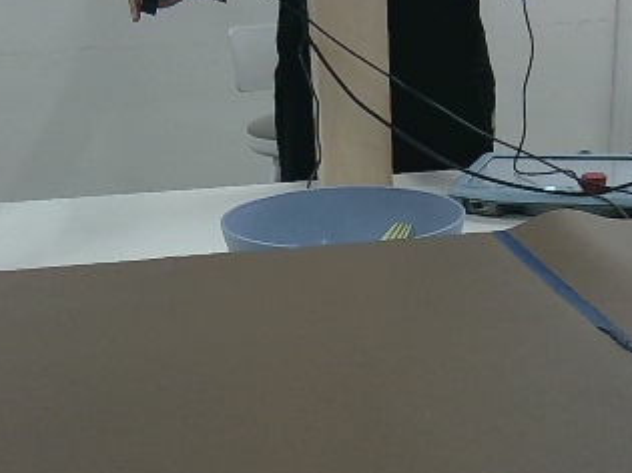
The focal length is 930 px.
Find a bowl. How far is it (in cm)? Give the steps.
Position in the image: (350, 213)
Edge pixels: (221, 225), (461, 204)
Apparent span = sqrt((461 - 221)^2 + (225 - 204)^2) = 241 px
Real span ≈ 19.9 cm
Depth = focal length * real span / apparent span = 930 * 19.9 / 241 = 76.8 cm
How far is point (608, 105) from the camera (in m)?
2.596
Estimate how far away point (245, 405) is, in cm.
41.7
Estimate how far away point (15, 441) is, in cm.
39.5
